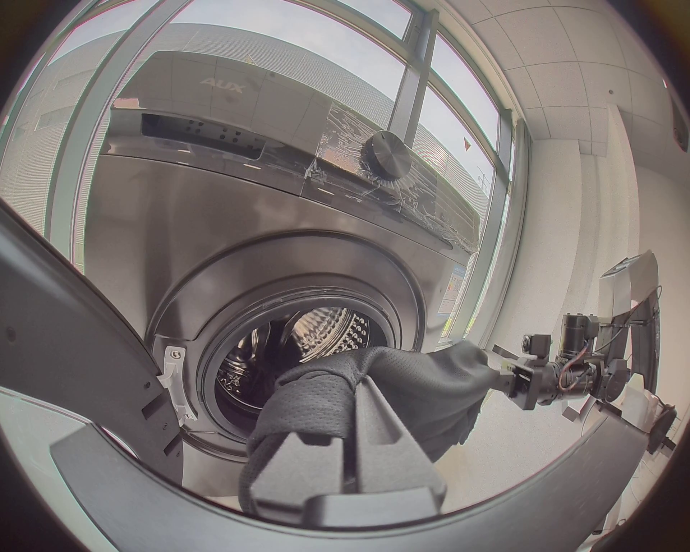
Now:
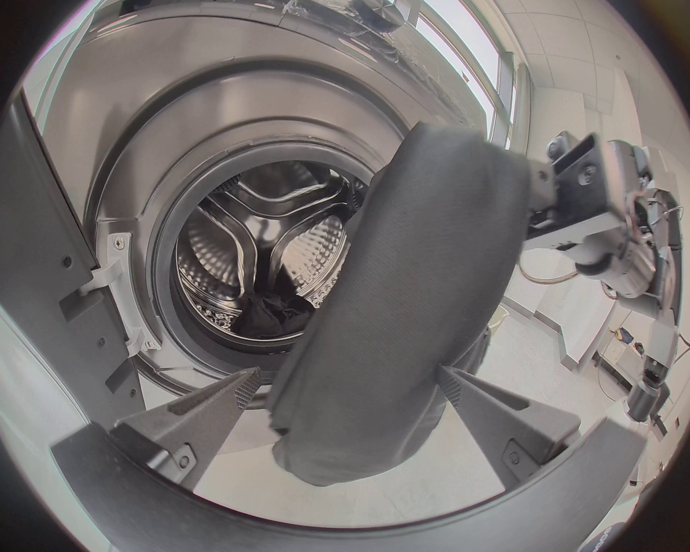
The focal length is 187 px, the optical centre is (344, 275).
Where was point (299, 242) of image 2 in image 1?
[306, 316]
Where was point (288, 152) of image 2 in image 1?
[307, 303]
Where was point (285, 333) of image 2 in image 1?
hidden
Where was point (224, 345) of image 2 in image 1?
[242, 414]
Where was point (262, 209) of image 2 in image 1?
hidden
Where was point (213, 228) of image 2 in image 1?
hidden
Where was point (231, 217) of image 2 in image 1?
hidden
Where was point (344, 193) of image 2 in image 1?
hidden
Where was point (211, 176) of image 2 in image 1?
[250, 322]
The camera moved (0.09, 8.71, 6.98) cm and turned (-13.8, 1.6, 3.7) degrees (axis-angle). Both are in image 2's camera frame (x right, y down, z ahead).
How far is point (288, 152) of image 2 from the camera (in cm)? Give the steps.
In image 1: (307, 303)
Lens distortion: too large to triangulate
Estimated depth ≈ 13.6 cm
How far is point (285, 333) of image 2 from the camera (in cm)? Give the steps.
In image 1: hidden, so can't triangulate
Estimated depth ≈ 33.6 cm
